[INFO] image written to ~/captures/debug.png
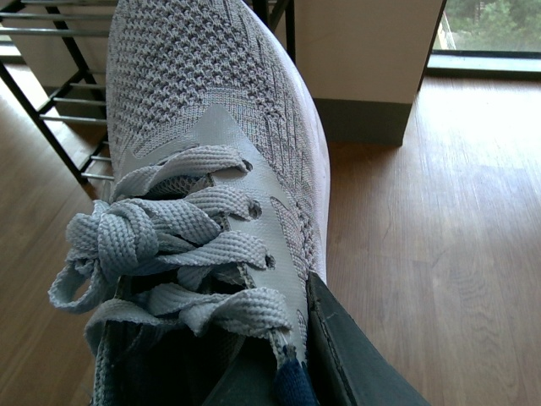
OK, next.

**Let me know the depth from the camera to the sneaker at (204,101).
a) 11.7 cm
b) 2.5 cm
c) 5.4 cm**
a

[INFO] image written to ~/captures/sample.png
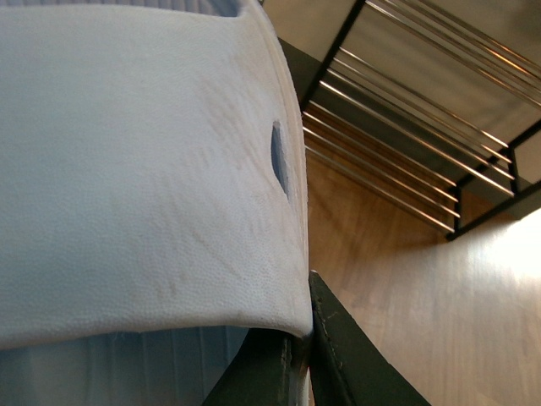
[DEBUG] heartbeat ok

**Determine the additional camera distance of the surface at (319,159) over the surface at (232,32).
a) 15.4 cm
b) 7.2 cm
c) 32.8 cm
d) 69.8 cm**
d

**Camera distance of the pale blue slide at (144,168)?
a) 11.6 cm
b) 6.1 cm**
b

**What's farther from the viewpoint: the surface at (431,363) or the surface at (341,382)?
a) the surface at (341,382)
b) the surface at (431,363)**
b

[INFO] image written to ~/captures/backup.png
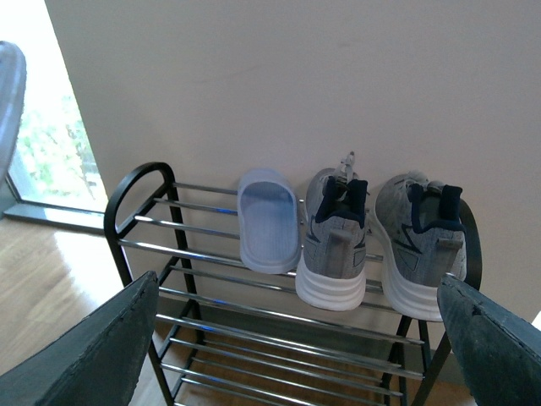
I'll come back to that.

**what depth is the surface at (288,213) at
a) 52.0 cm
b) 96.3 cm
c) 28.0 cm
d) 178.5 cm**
a

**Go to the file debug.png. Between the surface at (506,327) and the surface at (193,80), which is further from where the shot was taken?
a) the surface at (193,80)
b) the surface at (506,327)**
b

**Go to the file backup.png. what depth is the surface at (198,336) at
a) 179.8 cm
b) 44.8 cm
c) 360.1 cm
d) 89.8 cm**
d

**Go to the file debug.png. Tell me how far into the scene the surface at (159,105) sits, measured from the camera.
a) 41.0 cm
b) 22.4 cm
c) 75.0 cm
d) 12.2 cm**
d

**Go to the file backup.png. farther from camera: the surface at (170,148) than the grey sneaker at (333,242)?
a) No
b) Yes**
b

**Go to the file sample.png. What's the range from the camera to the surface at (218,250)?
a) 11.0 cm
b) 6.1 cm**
b

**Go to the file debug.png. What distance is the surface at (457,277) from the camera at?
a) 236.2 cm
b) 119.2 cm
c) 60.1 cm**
c

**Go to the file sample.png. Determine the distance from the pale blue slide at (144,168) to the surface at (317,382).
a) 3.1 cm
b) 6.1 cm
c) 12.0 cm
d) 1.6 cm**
b

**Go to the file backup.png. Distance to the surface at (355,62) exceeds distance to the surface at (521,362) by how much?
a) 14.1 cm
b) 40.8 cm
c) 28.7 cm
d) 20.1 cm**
b

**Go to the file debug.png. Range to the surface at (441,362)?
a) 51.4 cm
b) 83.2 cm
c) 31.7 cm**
a

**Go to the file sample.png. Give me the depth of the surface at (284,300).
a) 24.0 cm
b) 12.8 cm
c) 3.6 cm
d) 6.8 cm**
d

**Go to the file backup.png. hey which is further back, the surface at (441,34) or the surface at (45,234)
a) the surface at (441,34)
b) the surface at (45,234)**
b

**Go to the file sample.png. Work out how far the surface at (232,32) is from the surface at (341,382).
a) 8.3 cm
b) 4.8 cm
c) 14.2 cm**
a

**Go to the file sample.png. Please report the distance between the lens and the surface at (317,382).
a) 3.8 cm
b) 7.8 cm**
b

